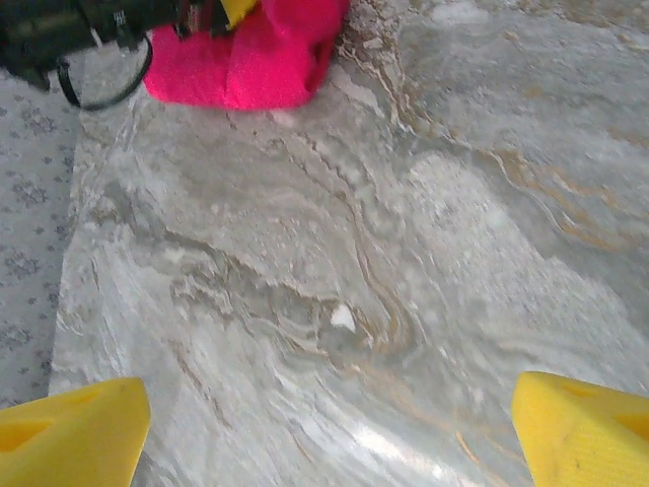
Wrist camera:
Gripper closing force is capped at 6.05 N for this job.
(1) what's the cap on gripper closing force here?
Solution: The closing force is capped at 6.05 N.
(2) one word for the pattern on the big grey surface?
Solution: Marbled
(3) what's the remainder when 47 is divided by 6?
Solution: The remainder is 5.
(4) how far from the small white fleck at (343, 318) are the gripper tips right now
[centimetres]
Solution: Around 20.0 centimeters.
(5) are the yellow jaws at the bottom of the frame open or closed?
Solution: Open, spread wide apart
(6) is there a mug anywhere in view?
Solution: No, no mug in view
